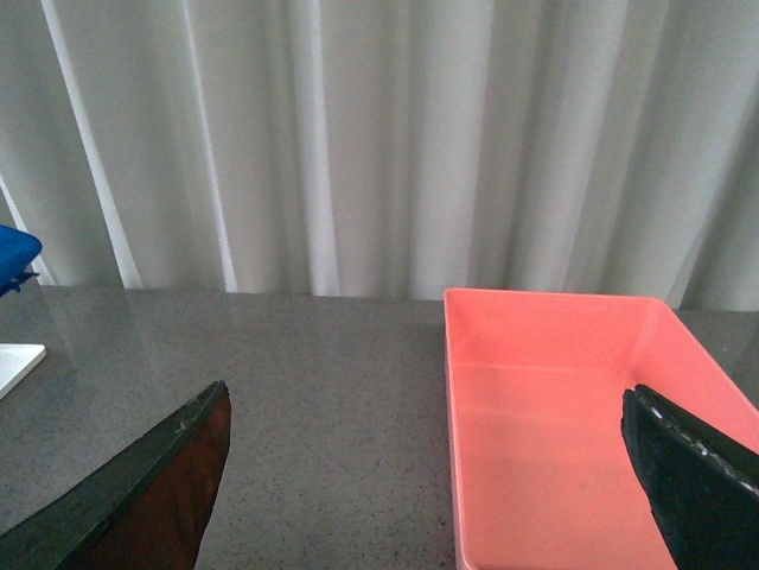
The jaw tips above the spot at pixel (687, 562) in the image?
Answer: Yes.
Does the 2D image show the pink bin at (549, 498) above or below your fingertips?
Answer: In the 2D image, the pink bin at (549, 498) is below the fingertips.
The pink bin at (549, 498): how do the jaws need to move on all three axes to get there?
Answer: To touch the pink bin, the robot must shift its gripper 141mm right, 296mm down and 192mm forward.
